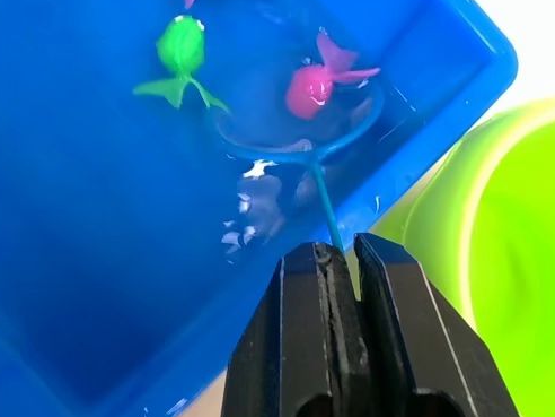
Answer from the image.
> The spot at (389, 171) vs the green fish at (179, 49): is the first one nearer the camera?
Yes.
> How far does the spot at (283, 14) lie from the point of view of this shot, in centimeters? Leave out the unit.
19.5
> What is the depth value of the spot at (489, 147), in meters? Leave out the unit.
0.120
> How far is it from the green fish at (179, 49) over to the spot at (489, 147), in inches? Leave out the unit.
4.7
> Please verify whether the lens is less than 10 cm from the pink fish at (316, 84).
No.
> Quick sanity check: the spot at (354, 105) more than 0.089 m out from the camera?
Yes.
